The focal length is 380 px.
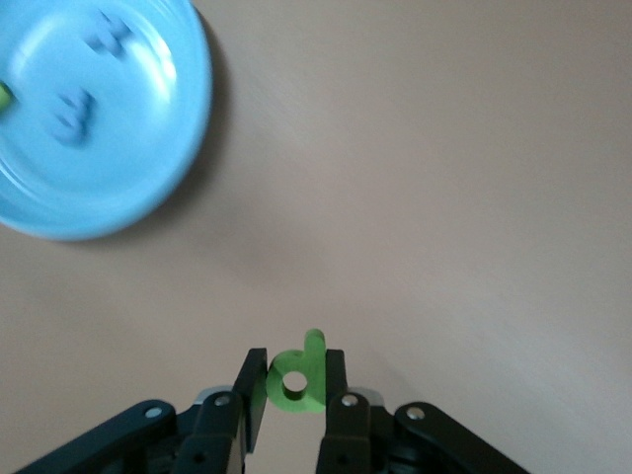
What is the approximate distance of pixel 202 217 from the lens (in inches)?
10.41

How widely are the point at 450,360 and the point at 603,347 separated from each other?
0.321 ft

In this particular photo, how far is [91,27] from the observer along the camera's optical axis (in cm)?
25.9

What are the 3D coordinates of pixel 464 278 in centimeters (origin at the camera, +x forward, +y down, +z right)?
(25.2, 2.5, 9.6)

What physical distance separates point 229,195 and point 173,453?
7.16 inches

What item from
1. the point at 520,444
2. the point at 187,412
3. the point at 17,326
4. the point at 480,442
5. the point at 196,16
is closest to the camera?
the point at 480,442

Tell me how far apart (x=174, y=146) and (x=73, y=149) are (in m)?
0.079

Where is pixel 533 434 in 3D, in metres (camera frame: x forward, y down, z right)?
(0.253, 0.130, 0.143)

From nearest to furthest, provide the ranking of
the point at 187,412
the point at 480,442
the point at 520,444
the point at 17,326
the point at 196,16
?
1. the point at 480,442
2. the point at 187,412
3. the point at 196,16
4. the point at 520,444
5. the point at 17,326

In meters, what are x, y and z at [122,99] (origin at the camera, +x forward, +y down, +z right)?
(0.260, -0.097, -0.134)

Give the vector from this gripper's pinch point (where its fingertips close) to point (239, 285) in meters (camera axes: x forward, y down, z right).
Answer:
(0.101, -0.031, -0.045)

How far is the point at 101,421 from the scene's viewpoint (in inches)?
10.95

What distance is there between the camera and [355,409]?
0.114 m

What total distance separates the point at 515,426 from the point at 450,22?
270 mm

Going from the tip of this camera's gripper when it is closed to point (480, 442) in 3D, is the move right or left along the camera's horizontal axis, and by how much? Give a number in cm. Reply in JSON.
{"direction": "right", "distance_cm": 5.2}

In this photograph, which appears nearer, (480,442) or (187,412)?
(480,442)

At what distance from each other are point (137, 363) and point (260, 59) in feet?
0.755

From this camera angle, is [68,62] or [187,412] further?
[68,62]

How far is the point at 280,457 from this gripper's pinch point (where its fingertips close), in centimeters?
14.0

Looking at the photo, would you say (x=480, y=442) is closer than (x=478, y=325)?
Yes

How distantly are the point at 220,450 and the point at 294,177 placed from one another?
0.193 metres

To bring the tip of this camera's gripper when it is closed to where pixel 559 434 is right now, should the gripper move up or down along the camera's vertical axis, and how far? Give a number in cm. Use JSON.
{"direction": "down", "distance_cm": 6.6}

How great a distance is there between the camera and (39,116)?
26.7 cm

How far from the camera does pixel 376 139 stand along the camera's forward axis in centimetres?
25.3

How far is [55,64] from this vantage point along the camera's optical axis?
0.866ft

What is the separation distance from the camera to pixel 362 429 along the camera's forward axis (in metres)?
0.101

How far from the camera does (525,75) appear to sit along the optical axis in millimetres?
243
